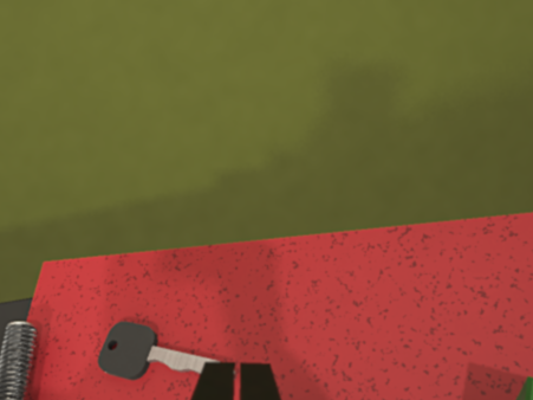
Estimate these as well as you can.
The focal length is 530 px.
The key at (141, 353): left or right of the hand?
left
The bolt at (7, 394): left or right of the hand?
left
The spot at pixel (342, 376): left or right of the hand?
right
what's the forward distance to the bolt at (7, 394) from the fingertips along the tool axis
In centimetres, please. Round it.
~7 cm
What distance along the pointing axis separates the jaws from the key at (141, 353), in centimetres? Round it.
~8 cm
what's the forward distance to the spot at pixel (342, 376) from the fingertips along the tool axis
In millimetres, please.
~60 mm
